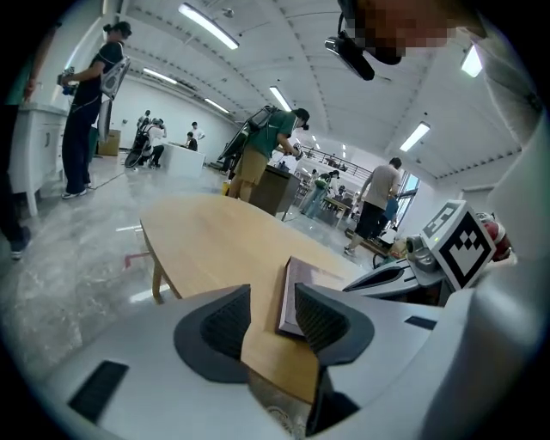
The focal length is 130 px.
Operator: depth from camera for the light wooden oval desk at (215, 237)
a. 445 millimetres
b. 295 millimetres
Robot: b.
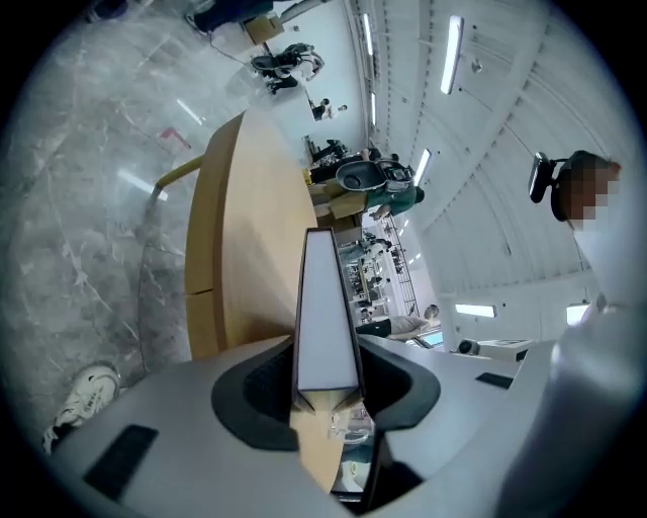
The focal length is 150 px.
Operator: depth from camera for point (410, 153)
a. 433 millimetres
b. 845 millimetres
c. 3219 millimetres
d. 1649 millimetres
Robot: c.
